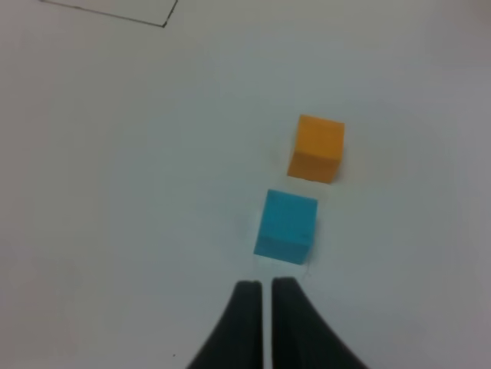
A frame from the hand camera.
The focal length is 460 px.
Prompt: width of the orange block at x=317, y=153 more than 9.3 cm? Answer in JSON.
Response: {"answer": false}

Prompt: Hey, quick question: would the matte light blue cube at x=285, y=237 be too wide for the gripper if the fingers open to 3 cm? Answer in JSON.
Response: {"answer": true}

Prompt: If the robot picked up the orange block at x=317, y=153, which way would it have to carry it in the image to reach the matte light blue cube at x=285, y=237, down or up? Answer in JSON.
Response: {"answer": "down"}

